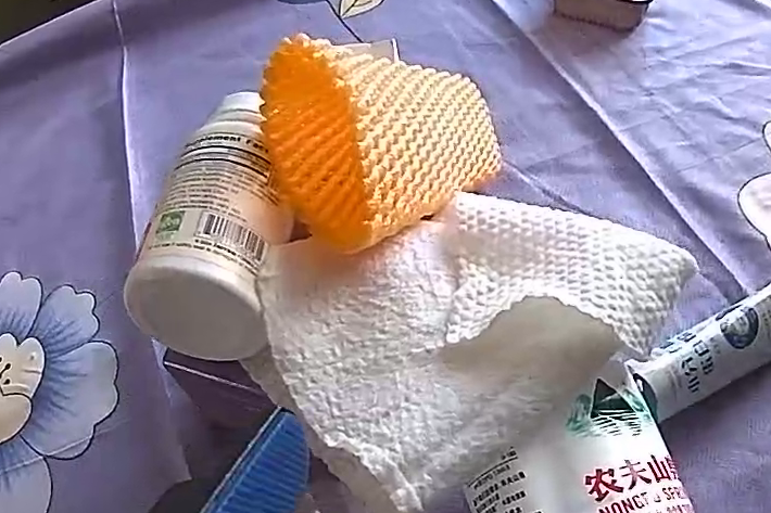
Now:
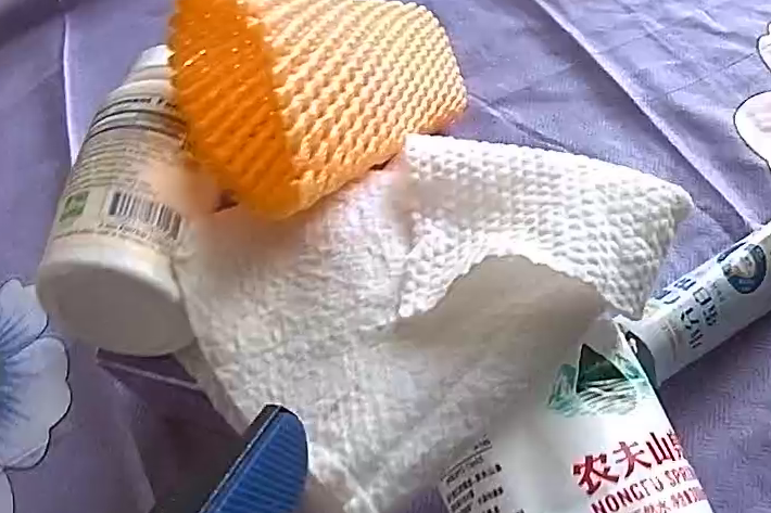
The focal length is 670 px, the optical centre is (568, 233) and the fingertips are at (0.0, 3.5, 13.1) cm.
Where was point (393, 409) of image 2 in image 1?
[438, 418]
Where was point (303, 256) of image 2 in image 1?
[363, 287]
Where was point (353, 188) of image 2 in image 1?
[407, 233]
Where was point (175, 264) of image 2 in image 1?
[259, 281]
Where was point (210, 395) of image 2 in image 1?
[273, 398]
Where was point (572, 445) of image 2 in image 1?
[585, 460]
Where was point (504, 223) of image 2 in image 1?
[538, 272]
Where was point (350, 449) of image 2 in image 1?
[399, 448]
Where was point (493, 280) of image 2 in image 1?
[528, 318]
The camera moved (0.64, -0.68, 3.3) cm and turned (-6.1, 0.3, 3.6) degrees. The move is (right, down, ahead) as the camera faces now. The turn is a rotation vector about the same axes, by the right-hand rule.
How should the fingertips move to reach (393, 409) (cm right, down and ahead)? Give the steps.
Match in image 1: (438, 418)
Lens distortion: small
Corrected for the turn = (438, 418) rotated by (6.1, -0.3, -3.6) degrees = (447, 351)
Disparity in y = 351 - 409 = -58 px
Pixels from centre = 351 - 233 = 118 px
Depth = (focal length · move down - pixels from centre · move ahead) / disparity = (670 · (-0.68) - 118 · 3.3) / (-58) = (-455.6 - 389.4) / (-58) = -845 / (-58) = 14.6 cm
Right of the camera ≈ -4.0 cm
Down from the camera ≈ 4.0 cm
From the fingertips = (right, down, depth) - fingertips = (-4.0, 4.0, 14.6) - (0.0, 3.5, 13.1) = (-4.0, 0.5, 1.5) cm
Would closing now pinch that exact spot? maybe
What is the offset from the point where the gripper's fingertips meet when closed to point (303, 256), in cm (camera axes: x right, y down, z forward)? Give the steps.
Match in image 1: (363, 287)
Lens distortion: too large to triangulate
Estimated depth ≈ 16.5 cm
Right of the camera ≈ -6.9 cm
Down from the camera ≈ 0.6 cm
From the fingertips = (right, down, depth) - fingertips = (-6.9, 0.6, 16.5) - (0.0, 3.5, 13.1) = (-6.9, -2.9, 3.4) cm
Would closing now pinch that exact spot? no
